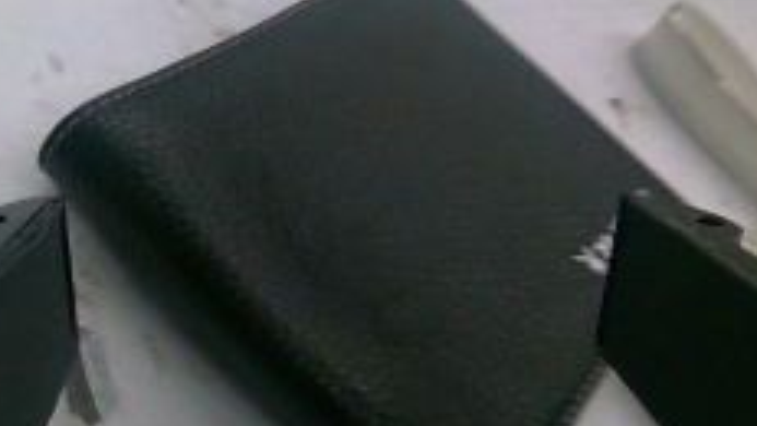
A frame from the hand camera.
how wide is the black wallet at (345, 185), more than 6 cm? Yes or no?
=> yes
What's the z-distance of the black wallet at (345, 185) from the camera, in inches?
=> 5.3
